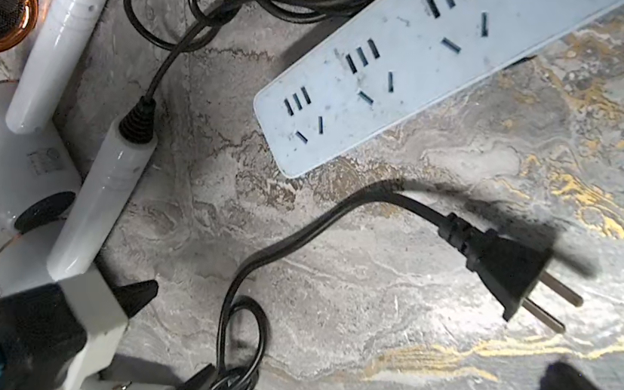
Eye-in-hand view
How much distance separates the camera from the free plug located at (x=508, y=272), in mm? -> 207 millimetres
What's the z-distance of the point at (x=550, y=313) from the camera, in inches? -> 8.4 inches
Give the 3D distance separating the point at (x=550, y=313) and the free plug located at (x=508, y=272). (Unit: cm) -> 2.4 centimetres
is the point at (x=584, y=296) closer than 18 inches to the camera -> yes
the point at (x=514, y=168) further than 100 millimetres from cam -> yes
